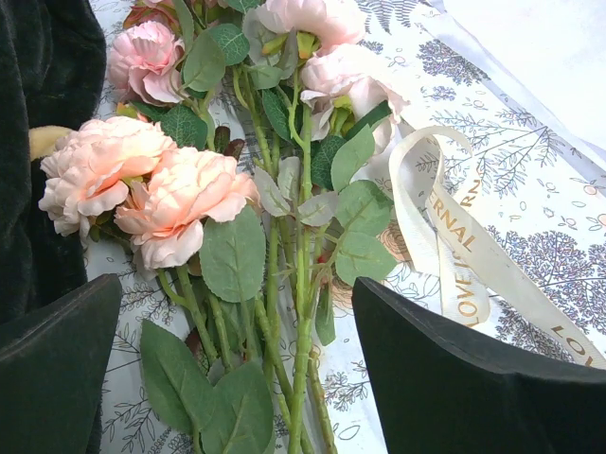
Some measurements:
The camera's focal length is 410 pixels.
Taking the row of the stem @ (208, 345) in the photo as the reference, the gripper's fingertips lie above it.
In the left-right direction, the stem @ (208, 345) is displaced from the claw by 15 mm left.
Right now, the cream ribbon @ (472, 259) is 154 mm from the gripper tips.
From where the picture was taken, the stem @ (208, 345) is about 192 mm away.
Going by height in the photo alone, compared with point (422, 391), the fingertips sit higher.
